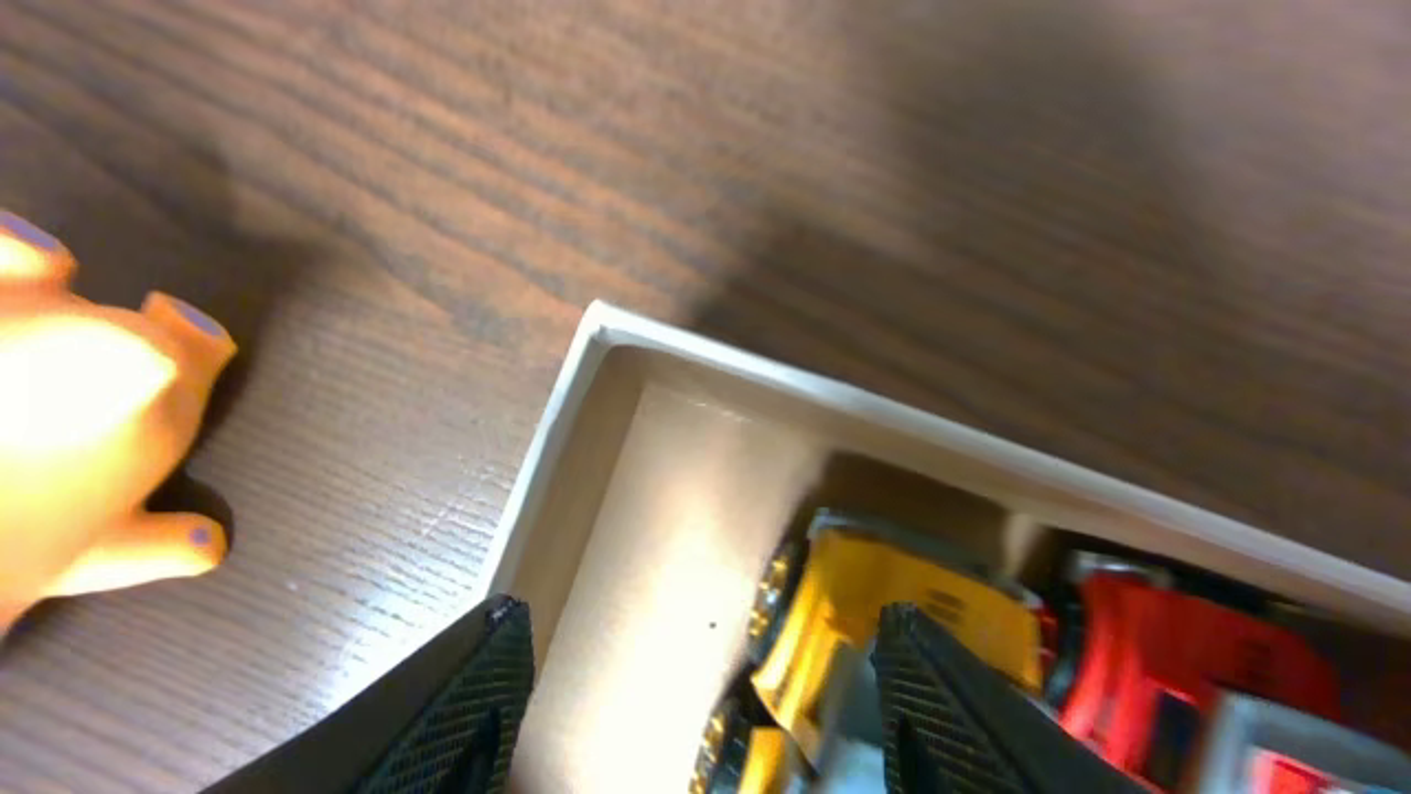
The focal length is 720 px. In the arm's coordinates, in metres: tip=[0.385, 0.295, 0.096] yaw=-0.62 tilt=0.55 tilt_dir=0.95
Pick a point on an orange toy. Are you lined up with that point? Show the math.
Orange toy: at (111, 371)
Going straight down, the gripper lands at: (700, 565)
Gap right in the picture ~ -0.122 m
Gap up in the picture ~ 0.045 m
Picture right, in the arm's axes = (cos(yaw), sin(yaw)) = (cos(-0.62), sin(-0.62)) = (0.814, -0.581)
Picture up, in the arm's axes = (-sin(yaw), cos(yaw)) = (0.581, 0.814)
Move = gap right * picture right + gap up * picture up = -0.122 * (0.814, -0.581) + 0.045 * (0.581, 0.814) = (-0.073, 0.108) m
Target = tip + move = (0.385, 0.295) + (-0.073, 0.108) = (0.312, 0.403) m
Distance to move = sqrt((-0.073)**2 + 0.108**2) = 0.130 m
Lined up (within 0.02 m)? 0.130 >= 0.02, so no
